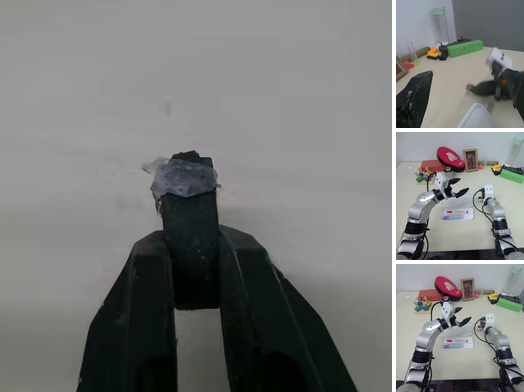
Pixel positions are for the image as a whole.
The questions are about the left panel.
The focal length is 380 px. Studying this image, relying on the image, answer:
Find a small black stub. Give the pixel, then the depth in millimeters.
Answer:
(187,217), 89 millimeters

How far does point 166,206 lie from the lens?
8.9cm

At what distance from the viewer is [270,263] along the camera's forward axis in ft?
0.247

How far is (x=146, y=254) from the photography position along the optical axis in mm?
77

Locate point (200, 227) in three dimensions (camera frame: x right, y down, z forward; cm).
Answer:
(0.1, 0.8, 8.8)

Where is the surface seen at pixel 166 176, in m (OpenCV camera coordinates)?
(-0.007, -0.005, 0.091)

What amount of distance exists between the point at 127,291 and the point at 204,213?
0.029 metres

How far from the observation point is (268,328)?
0.208 feet

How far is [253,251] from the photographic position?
77 mm

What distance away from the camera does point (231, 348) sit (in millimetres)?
75

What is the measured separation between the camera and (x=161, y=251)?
79 mm

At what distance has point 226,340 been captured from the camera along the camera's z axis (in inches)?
3.10
